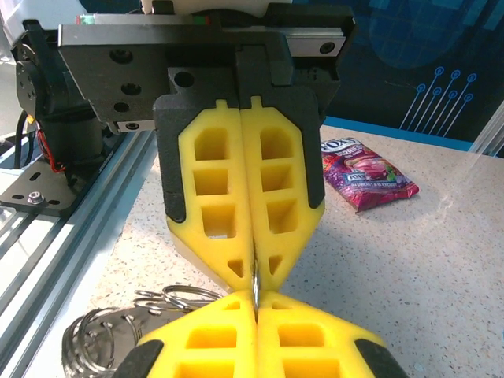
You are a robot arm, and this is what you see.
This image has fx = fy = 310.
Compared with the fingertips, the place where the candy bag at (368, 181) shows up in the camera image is higher.
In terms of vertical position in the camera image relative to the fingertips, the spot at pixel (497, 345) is further down.
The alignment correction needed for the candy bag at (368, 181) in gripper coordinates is 6.1 in to the right and 4.0 in down.
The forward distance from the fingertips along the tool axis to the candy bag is 12.6 in.
